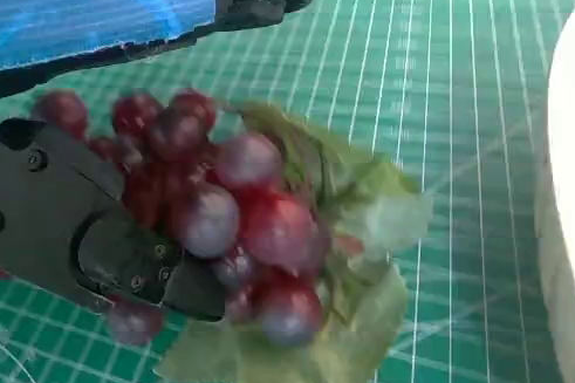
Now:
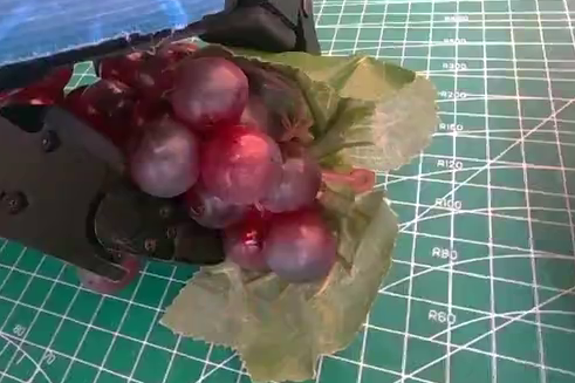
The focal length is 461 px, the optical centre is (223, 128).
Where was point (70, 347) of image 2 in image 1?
[52, 347]
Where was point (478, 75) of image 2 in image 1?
[421, 116]
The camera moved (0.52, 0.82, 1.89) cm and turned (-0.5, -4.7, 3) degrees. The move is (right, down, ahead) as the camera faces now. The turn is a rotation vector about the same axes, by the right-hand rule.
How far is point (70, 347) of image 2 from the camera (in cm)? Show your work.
In image 1: (52, 347)
Lens distortion: small
Corrected for the turn = (52, 347) rotated by (0.5, 4.7, -3) degrees = (106, 344)
Parallax in x = 106 - 70 = 36 px
Pixels from centre = 106 - 223 = -117 px
Depth = (focal length · move right - pixels from centre · move ahead) / parallax = (461 · 0.52 - (-117) · 1.89) / 36 = (239.72 - (-221.13)) / 36 = 460.85 / 36 = 12.8 cm
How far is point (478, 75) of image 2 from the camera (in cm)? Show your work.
In image 1: (421, 116)
Lens distortion: small
Corrected for the turn = (421, 116) rotated by (0.5, 4.7, -3) degrees = (467, 100)
Parallax in y = 100 - 75 = 25 px
Pixels from centre = 100 - 128 = -28 px
Depth = (focal length · move down - pixels from centre · move ahead) / parallax = (461 · 0.82 - (-28) · 1.89) / 25 = (378.02 - (-52.92)) / 25 = 430.94 / 25 = 17.2 cm
